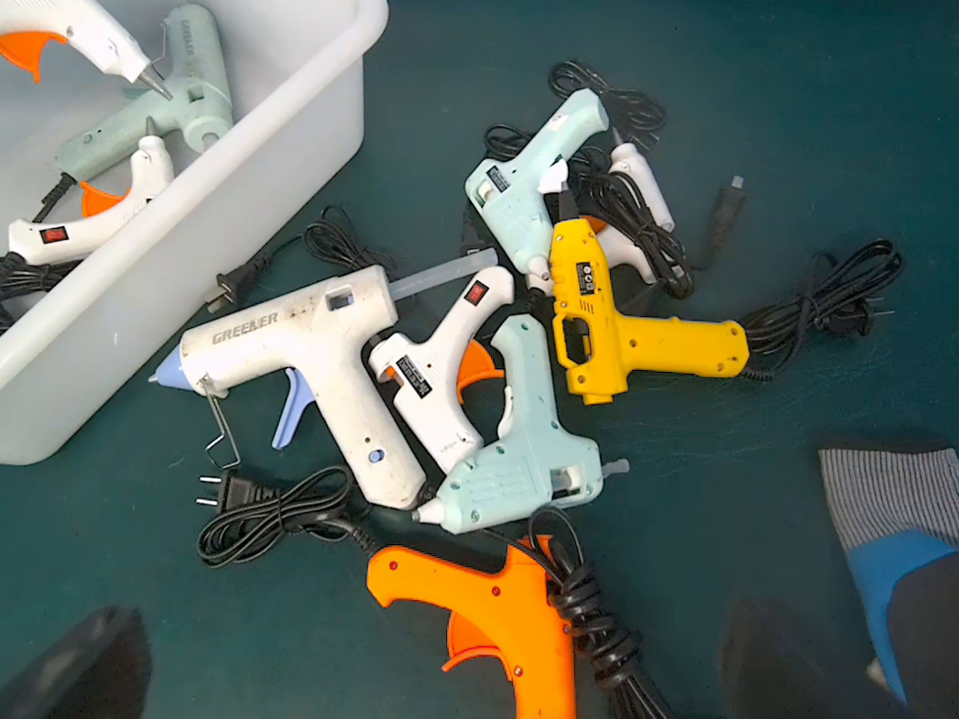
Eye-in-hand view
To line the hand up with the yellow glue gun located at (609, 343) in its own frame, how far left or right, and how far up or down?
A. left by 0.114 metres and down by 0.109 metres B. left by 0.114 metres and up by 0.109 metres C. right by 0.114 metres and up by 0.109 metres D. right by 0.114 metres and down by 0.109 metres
D
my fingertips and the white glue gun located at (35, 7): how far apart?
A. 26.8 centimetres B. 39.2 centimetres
B
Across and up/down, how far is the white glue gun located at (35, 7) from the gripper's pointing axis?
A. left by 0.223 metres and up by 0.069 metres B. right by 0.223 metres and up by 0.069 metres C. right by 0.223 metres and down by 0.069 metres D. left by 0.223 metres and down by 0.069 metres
A
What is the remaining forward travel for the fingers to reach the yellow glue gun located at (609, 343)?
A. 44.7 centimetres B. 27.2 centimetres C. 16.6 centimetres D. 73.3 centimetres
B
